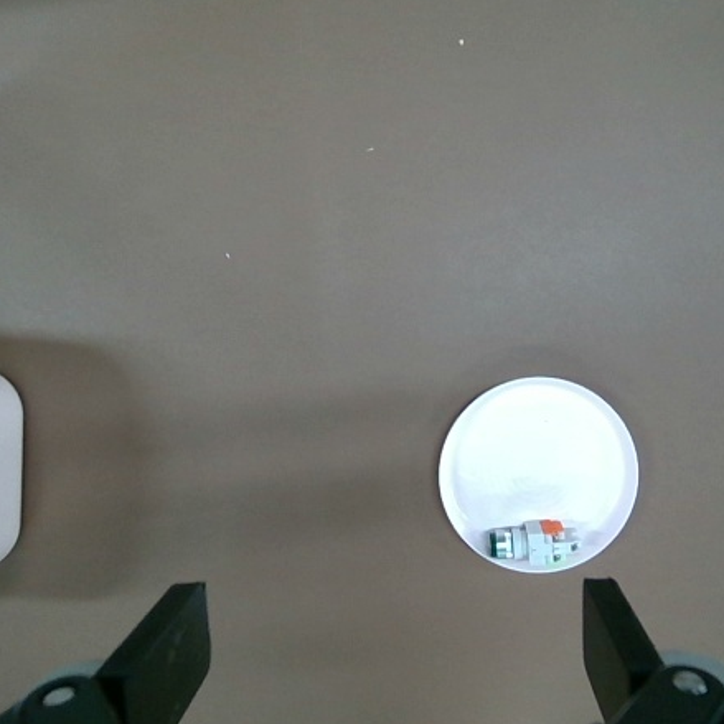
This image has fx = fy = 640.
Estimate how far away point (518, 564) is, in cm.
59.1
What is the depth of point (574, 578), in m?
0.61
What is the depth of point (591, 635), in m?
0.14
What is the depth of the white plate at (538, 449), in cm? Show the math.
Physical size ≈ 18.5 cm
Opposite edges: (439, 474), (637, 474)
Size in pixels = 637 − 439 = 198 px
Distance = focal length × physical size ÷ size in pixels = 640 × 18.5 ÷ 198 = 59.8 cm
